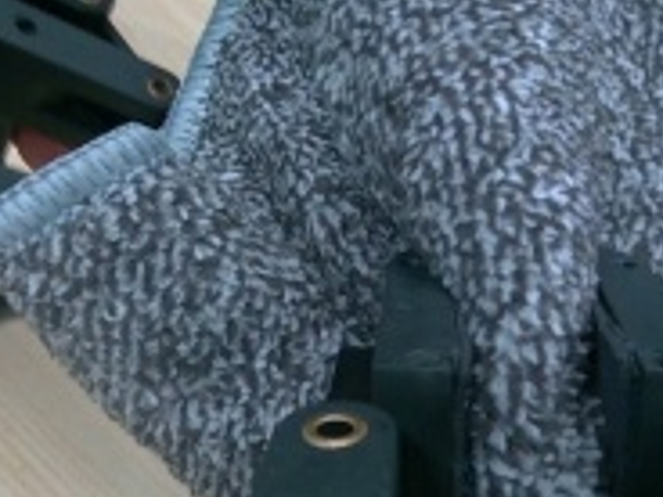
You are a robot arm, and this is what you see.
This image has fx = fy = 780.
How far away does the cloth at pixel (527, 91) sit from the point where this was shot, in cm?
9.1 centimeters
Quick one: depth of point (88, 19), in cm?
16.1 centimeters
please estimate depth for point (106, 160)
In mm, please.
108 millimeters
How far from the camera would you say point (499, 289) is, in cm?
8.7 centimeters
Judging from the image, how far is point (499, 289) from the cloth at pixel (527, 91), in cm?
2.4 centimeters
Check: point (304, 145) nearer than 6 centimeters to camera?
no
